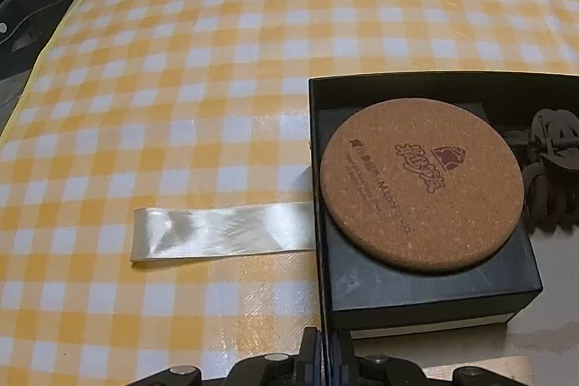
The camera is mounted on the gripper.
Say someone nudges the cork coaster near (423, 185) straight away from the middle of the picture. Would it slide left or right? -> right
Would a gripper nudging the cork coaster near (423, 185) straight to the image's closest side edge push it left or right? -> right
